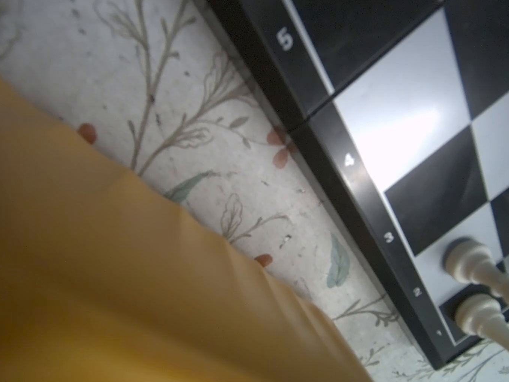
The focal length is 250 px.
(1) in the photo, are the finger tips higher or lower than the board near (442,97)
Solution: lower
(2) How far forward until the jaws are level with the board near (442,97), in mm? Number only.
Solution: 15
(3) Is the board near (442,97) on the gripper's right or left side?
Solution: right
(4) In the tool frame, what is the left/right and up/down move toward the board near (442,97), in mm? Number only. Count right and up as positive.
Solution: 51, 83
